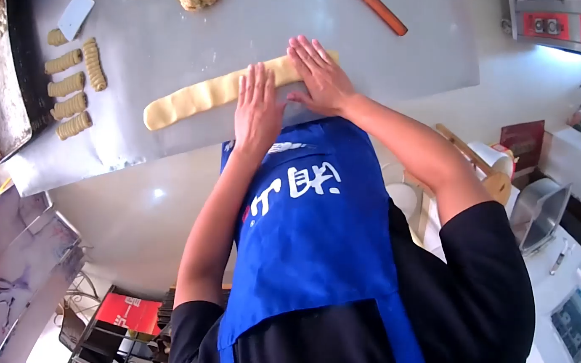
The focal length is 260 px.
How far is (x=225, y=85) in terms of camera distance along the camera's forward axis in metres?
0.540

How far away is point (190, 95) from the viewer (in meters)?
0.547

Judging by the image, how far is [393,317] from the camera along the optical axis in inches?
7.53

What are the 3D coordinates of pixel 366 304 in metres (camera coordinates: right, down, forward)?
(0.070, 0.113, 0.212)

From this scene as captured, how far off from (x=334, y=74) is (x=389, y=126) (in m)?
0.159

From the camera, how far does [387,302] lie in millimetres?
207

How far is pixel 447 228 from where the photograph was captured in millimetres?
272

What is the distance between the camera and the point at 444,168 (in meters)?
0.354

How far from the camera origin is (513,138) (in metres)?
1.348

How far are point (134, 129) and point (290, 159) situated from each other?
1.438 ft

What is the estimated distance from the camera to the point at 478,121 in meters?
1.384

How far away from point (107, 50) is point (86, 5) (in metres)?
0.164

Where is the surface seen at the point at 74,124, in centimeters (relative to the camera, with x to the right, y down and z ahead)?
(-63.4, -14.7, 55.3)

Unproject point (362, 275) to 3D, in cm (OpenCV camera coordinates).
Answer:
(7.1, 9.4, 23.8)

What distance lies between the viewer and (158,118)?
0.561 meters

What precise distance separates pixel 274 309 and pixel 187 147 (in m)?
0.525

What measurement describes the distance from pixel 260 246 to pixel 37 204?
2353 millimetres

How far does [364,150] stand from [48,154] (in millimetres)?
981
